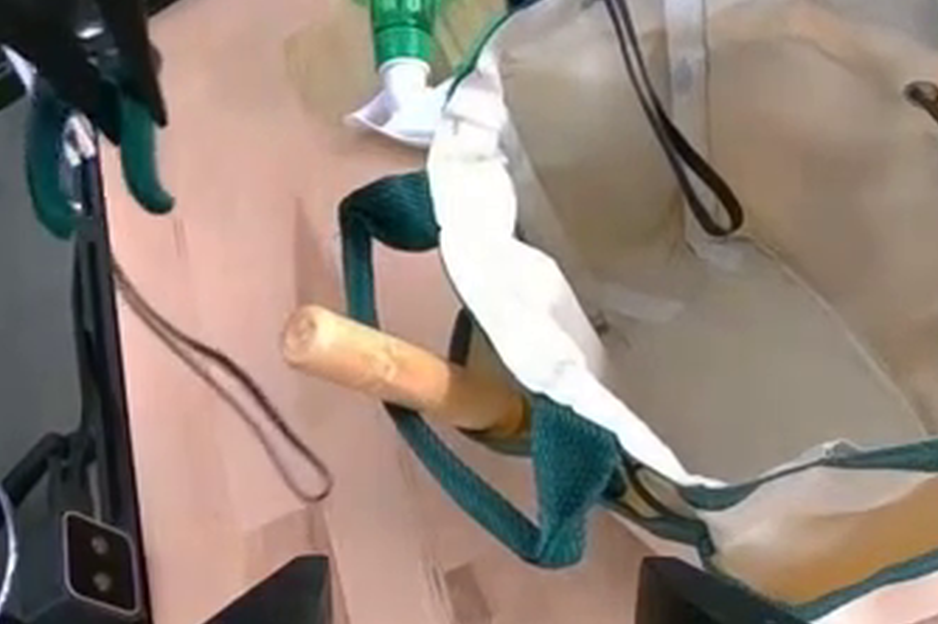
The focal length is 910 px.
Question: How far away is the bag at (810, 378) from the hand's fingertips? Reply in plain English.
Answer: The straight-line distance between the gripper tips and the bag is 27.7 cm.

